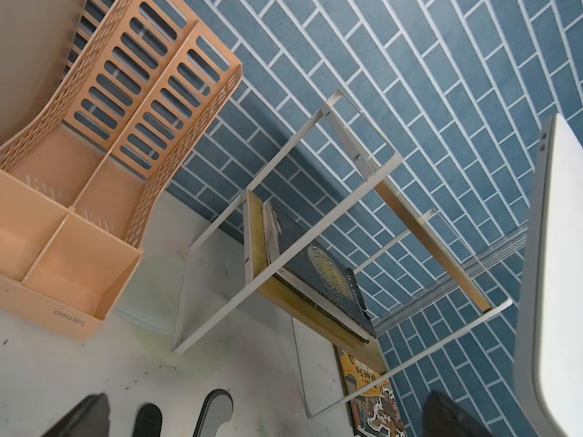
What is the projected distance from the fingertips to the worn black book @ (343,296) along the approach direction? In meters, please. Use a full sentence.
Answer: Counting only the direction the gripper points, the worn black book @ (343,296) is ahead of the jaw tips by 0.307 meters.
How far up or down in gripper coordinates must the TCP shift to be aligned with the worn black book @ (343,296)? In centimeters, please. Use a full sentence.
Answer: The up/down offset of the worn black book @ (343,296) from the tool axis, in the gripper frame, is 23.9 centimeters down.
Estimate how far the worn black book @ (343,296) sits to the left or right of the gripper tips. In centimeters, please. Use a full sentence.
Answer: I need to move sideways to line up with the worn black book @ (343,296), and the move is 11.3 centimeters right.
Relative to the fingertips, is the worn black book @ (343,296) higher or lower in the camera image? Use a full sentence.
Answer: In the camera image, the worn black book @ (343,296) appears higher than the fingertips.
